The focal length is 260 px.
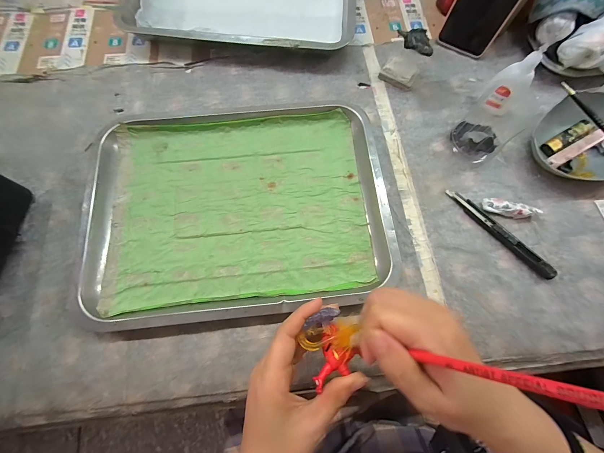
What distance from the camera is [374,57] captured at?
0.398m

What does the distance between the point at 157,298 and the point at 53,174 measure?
22.2cm

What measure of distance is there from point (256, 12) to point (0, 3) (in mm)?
414

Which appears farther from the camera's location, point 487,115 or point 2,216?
point 487,115

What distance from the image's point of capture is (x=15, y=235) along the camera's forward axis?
0.979ft

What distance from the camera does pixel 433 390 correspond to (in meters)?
0.151

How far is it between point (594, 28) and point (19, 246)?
776mm

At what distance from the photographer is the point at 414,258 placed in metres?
0.305

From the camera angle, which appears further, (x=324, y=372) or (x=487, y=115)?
(x=487, y=115)

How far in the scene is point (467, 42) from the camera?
453 mm

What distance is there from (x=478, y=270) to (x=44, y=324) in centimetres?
48.3

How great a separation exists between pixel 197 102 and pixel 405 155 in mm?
304

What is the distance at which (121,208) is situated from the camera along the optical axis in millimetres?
315

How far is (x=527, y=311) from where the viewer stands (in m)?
0.285

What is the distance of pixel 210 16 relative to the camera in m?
0.427

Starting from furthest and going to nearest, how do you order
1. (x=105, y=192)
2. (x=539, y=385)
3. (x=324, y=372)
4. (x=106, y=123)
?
(x=106, y=123)
(x=105, y=192)
(x=324, y=372)
(x=539, y=385)

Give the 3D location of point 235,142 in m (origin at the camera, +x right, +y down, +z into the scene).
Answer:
(-0.089, -0.113, 0.346)

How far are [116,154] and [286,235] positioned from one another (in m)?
0.244

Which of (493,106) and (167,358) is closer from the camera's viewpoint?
(167,358)

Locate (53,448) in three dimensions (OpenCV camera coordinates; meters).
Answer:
(-0.796, 0.713, 0.822)

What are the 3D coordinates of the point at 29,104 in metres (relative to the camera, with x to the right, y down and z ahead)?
(-0.384, -0.173, 0.362)

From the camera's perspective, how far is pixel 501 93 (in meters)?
0.342

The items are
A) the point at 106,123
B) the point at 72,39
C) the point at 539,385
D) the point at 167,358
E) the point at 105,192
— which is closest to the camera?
the point at 539,385
